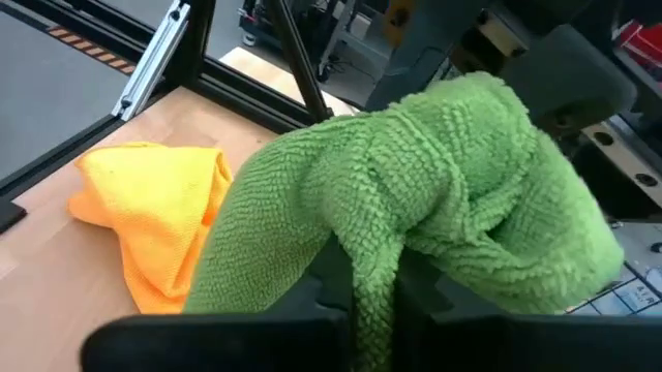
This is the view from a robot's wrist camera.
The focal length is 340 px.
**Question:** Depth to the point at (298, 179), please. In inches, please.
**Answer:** 3.9 inches

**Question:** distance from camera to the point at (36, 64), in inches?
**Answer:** 14.4 inches

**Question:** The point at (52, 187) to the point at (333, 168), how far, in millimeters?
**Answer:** 304 millimeters

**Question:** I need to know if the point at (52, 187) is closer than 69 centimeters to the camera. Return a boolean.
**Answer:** True

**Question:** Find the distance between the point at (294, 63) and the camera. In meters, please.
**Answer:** 0.389 meters

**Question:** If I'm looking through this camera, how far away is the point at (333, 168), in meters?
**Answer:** 0.091 meters

